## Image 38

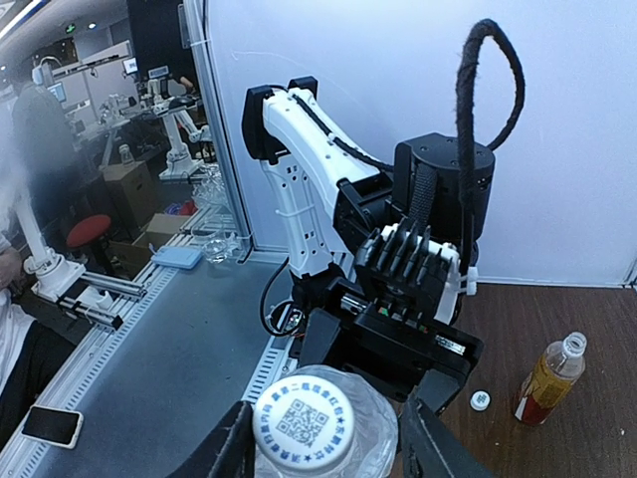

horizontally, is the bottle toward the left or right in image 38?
right
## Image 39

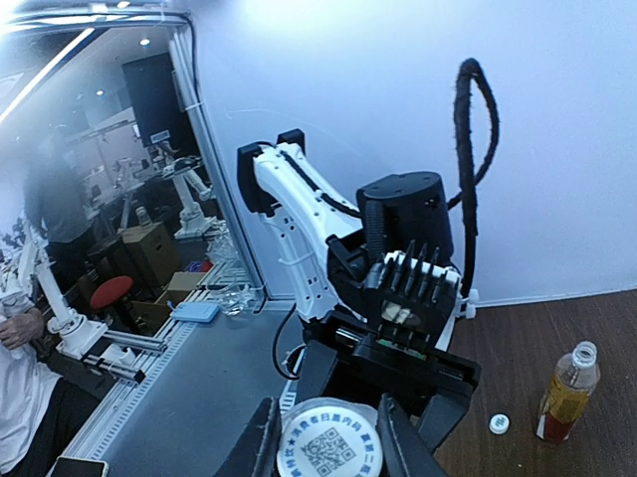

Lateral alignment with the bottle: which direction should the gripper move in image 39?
right
